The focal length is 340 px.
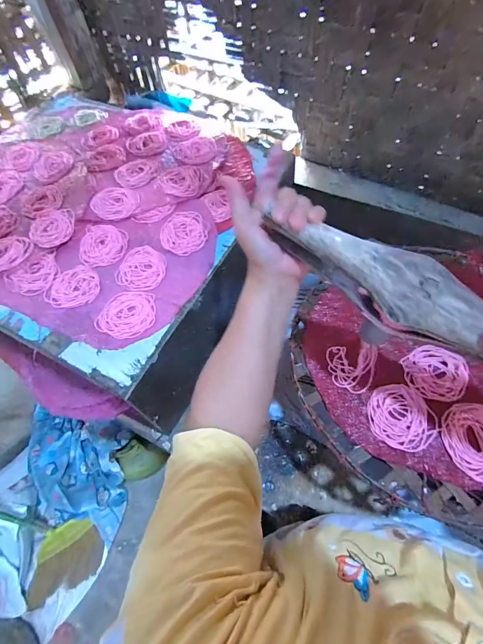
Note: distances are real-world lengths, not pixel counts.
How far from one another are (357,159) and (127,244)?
0.566 meters

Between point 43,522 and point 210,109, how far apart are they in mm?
1464

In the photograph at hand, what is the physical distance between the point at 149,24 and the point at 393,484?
1082 mm

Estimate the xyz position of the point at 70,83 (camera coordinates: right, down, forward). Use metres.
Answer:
(-0.496, -0.690, 0.983)

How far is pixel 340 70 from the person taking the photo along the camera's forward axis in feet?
2.165

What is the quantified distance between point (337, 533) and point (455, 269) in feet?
1.455

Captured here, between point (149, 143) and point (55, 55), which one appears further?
point (55, 55)

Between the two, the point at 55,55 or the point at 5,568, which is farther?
the point at 5,568

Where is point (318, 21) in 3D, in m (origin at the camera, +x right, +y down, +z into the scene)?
(0.140, -0.546, 0.618)

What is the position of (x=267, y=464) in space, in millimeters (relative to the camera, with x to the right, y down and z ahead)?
(45, 249, 587)

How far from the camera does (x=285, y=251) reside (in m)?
0.343

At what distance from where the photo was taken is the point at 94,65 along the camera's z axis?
3.091 feet

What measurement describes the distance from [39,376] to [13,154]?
17.25 inches

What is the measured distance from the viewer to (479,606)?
248 mm

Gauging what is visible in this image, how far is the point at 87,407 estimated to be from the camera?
0.647m

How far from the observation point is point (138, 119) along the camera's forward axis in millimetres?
705

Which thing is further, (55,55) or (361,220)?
(55,55)

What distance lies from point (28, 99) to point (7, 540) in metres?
1.375

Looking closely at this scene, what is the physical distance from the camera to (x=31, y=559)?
3.700ft

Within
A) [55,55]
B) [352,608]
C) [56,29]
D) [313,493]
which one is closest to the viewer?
[352,608]

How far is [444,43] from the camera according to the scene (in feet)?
1.774

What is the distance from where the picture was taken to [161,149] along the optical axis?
65.0cm

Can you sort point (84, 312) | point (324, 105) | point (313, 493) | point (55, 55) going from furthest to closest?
point (55, 55) → point (324, 105) → point (313, 493) → point (84, 312)
